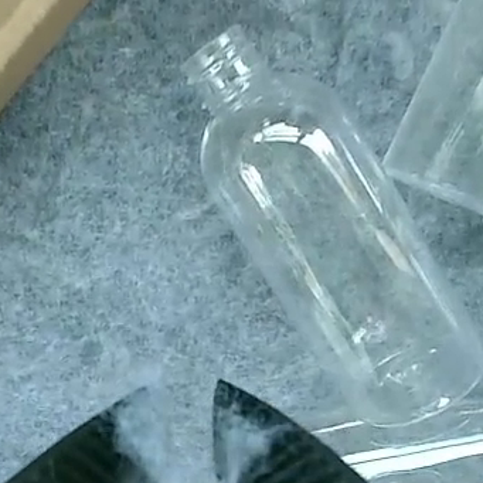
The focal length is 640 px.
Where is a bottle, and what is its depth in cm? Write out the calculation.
Location: (313, 208)
Edge pixels: (210, 43), (441, 410)
Apparent size = sqrt((441 - 210)**2 + (410 - 43)**2) = 434 px
Real size ~ 13.7 cm
Depth = focal length * real size / apparent size = 640 * 13.7 / 434 = 20.2 cm
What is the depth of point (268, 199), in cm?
19.1
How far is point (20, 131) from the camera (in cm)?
18.5
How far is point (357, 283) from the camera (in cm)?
19.9
